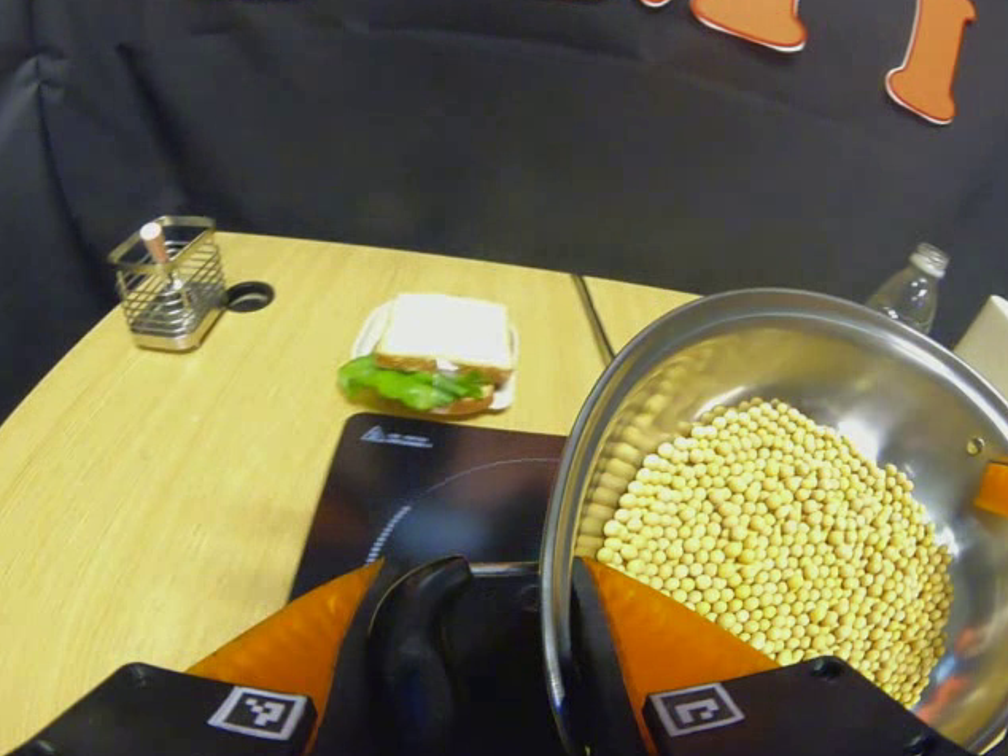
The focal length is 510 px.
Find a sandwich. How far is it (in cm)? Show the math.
Position in the image: (439, 362)
Opposite edges: (373, 346), (513, 364)
Size in the image = √((513 - 373)² + (364 - 346)²) = 141 px
True size ≈ 11.0 cm
Depth = focal length · true size / size in the image = 510 · 11.0 / 141 = 39.8 cm
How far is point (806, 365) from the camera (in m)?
0.21
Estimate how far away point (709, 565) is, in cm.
17.0
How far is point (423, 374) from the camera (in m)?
0.38
